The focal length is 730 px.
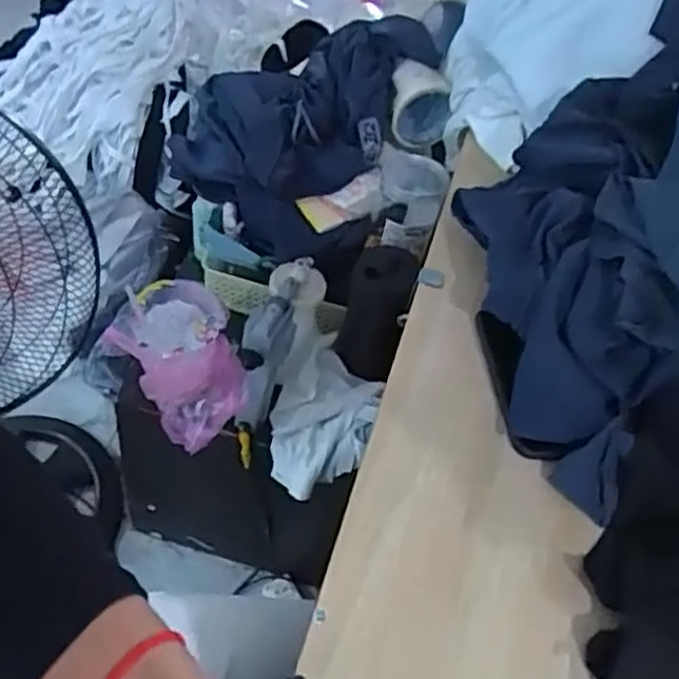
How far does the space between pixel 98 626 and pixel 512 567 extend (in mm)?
337

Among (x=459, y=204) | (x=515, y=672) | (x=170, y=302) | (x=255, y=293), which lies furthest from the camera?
(x=255, y=293)

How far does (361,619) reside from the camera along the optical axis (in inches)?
19.91

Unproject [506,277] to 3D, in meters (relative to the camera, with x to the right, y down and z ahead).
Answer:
(0.151, -0.057, 0.698)

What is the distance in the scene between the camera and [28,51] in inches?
57.70

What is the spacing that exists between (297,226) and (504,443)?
1.807 ft

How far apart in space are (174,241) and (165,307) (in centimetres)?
53.9

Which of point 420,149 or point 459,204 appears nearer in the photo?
point 459,204

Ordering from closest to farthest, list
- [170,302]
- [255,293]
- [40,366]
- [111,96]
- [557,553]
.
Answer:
[557,553]
[40,366]
[170,302]
[255,293]
[111,96]

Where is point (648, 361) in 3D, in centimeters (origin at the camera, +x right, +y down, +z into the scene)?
(24.5, 1.7, 61.9)

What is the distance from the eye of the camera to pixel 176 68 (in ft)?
4.512

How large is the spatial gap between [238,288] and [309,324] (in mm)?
150

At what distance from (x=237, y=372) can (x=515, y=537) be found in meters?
0.525

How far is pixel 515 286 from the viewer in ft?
2.248

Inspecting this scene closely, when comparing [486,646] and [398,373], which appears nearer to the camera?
[486,646]

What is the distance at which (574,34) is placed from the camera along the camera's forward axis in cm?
84.5

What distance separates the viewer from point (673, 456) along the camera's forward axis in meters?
0.582

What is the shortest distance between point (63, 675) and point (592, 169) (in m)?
0.622

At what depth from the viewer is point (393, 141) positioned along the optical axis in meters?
1.070

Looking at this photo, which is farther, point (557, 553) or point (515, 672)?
point (557, 553)

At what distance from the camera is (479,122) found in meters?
0.900

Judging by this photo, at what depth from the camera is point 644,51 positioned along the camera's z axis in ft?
2.547

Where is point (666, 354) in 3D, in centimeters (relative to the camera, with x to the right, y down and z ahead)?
(25.6, 1.2, 61.2)
